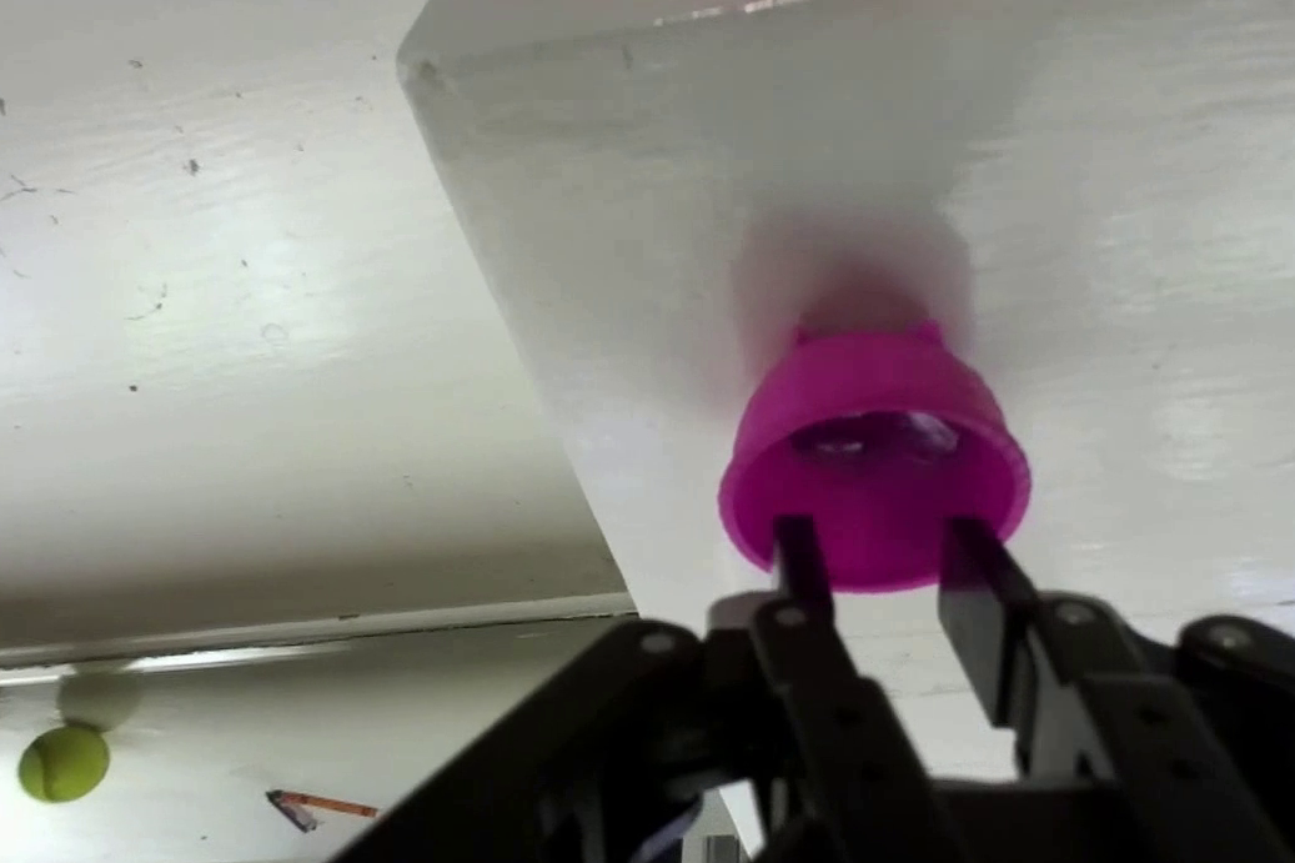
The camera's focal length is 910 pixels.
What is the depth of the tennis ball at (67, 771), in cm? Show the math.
True size ≈ 6.3 cm
Edge pixels: (47, 730), (80, 798)
Apparent size = √((80 − 47)² + (798 − 730)²) = 76 px
Depth = focal length × true size / apparent size = 910 × 6.3 / 76 = 75.4 cm
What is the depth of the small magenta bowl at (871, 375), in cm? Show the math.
True size ≈ 5.3 cm
Edge pixels: (723, 477), (1018, 445)
Apparent size = √((1018 − 723)² + (477 − 445)²) = 297 px
Depth = focal length × true size / apparent size = 910 × 5.3 / 297 = 16.2 cm
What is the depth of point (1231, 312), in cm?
18.3
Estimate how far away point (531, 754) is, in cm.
9.8
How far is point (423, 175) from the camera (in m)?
0.396
